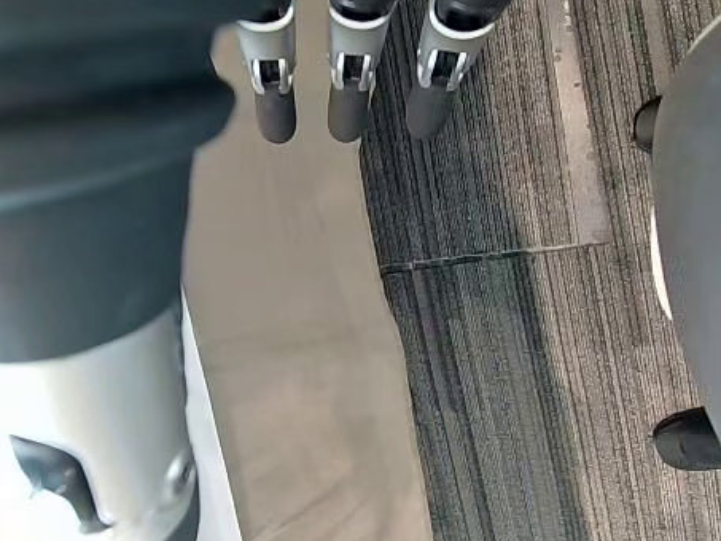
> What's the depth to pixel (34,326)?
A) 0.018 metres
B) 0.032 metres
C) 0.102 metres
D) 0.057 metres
D
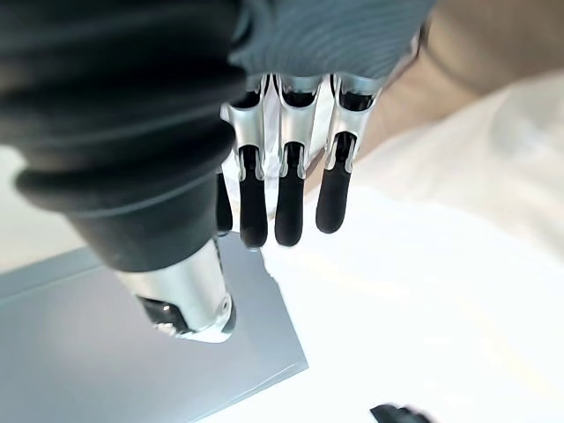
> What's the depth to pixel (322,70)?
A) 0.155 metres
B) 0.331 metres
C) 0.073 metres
C
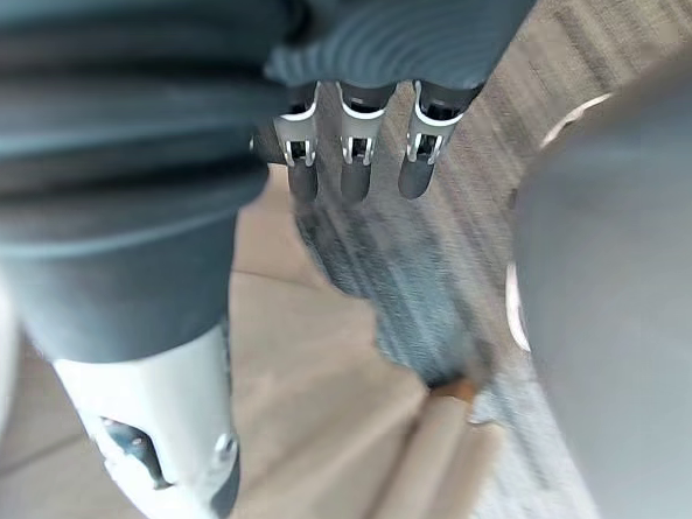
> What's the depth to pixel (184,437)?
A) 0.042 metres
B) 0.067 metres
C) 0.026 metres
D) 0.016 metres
B
